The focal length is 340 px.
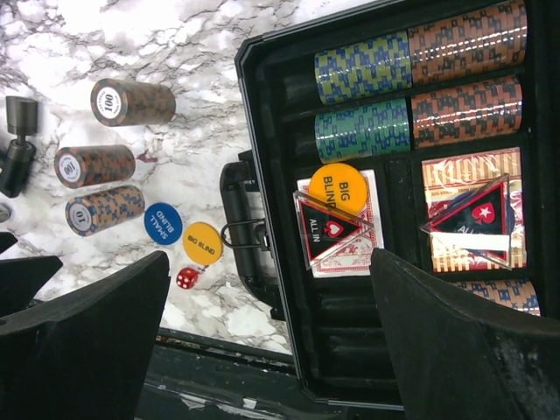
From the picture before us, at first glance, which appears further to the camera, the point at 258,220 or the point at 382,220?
the point at 258,220

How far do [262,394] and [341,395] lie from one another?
12.7 centimetres

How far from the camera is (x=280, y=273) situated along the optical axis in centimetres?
29.6

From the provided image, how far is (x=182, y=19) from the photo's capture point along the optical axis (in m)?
0.323

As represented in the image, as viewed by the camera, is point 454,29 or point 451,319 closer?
point 451,319

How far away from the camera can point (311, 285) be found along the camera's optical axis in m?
0.311

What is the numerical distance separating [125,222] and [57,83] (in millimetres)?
176

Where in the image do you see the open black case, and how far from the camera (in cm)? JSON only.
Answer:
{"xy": [265, 131], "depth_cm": 28.1}

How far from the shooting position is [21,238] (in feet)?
1.536

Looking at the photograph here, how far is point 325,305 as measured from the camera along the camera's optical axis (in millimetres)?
325

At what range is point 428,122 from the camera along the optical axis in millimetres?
237

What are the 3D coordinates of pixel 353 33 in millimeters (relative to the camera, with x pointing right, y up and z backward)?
(51, 128, -244)

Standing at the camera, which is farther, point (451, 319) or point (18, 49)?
point (18, 49)

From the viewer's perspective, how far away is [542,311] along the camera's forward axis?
244 millimetres

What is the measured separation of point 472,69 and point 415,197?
9.8 cm

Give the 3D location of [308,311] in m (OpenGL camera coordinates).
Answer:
(0.023, -0.089, -0.308)

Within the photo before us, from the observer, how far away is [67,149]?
12.55 inches

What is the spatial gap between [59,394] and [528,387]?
0.307ft
